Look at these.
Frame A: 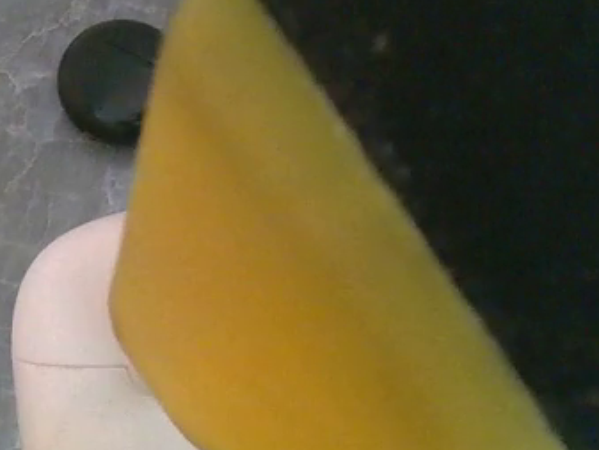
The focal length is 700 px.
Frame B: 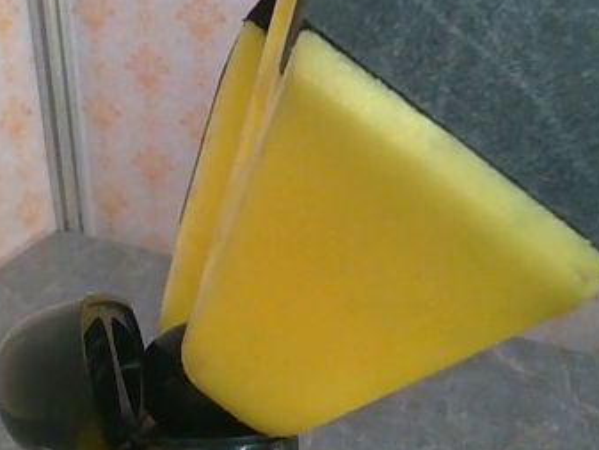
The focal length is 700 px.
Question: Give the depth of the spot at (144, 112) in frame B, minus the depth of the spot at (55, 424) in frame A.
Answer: 0.782 meters

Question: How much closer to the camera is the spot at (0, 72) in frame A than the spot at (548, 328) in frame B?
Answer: 0.526 meters

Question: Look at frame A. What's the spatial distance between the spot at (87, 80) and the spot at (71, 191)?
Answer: roughly 0.041 meters

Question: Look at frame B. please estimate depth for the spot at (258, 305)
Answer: roughly 0.072 meters

